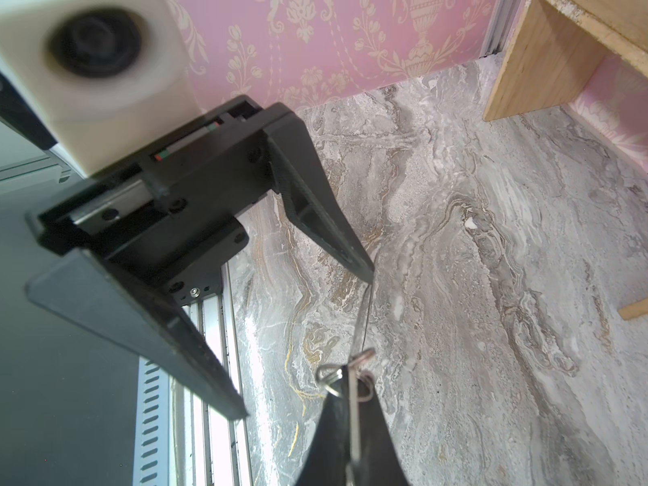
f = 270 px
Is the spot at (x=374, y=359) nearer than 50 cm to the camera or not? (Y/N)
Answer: Y
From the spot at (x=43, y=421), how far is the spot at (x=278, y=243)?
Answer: approximately 35 cm
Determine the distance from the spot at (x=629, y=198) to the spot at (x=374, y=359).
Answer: approximately 48 cm
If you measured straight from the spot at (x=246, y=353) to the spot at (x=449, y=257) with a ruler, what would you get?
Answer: approximately 32 cm
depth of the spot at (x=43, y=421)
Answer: approximately 39 cm
